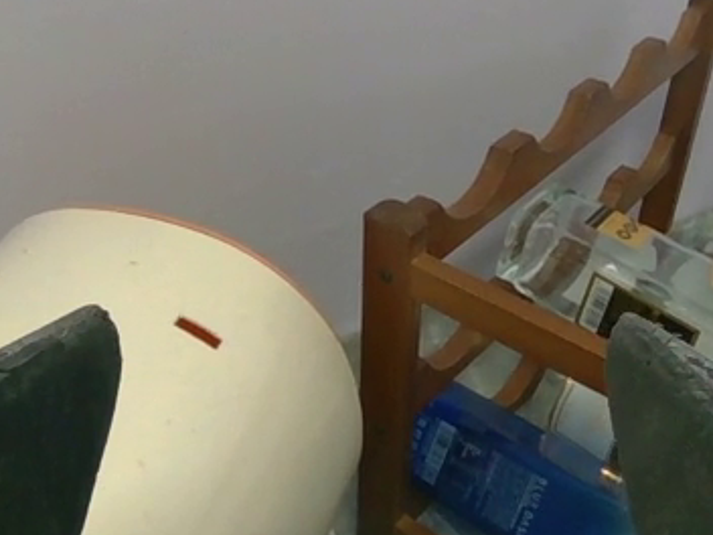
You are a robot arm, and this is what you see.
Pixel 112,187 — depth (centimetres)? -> Approx. 59.0 centimetres
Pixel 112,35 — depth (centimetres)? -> Approx. 53.5 centimetres
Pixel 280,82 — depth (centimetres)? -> Approx. 60.5 centimetres
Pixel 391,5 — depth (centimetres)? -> Approx. 61.3 centimetres
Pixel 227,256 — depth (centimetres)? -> Approx. 42.9 centimetres
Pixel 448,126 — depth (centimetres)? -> Approx. 69.8 centimetres
